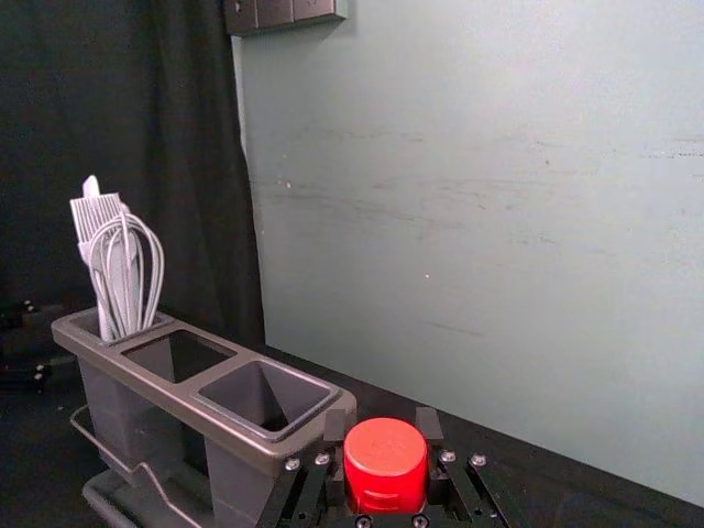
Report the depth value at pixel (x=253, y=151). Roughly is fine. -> roughly 37 in
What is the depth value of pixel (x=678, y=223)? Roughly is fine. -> roughly 22 in
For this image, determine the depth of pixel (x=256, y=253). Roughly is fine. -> roughly 39 in
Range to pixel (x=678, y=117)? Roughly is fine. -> roughly 21 in
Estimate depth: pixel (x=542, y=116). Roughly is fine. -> roughly 24 in
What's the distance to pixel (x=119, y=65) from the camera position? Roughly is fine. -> roughly 30 in
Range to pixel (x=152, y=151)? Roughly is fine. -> roughly 33 in
